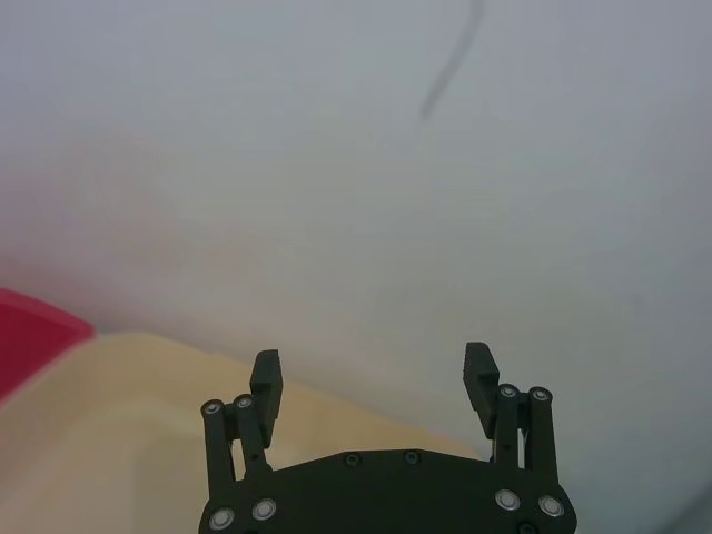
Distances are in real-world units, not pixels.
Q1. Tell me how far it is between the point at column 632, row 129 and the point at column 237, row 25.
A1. approx 28.7 cm

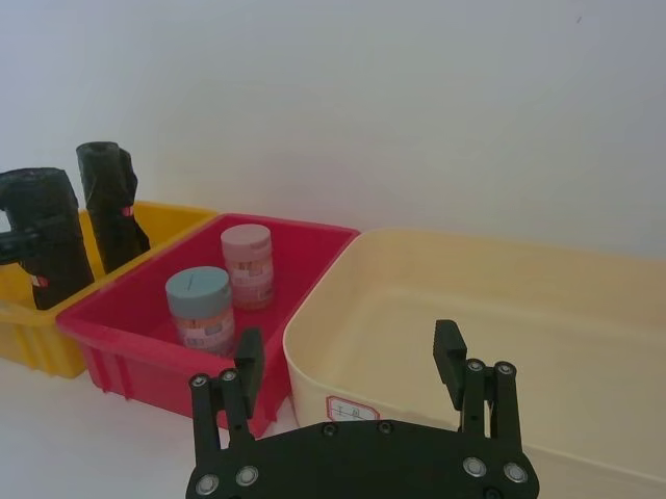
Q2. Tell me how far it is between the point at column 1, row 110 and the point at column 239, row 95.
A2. approx 43.2 cm

